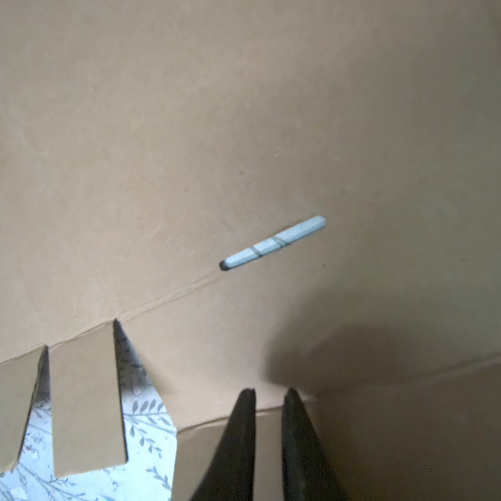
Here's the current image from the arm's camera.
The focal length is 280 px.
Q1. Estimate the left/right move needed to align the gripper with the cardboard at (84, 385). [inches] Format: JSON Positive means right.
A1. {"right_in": -3.2}

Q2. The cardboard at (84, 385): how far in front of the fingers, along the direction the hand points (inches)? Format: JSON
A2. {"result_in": 0.8}

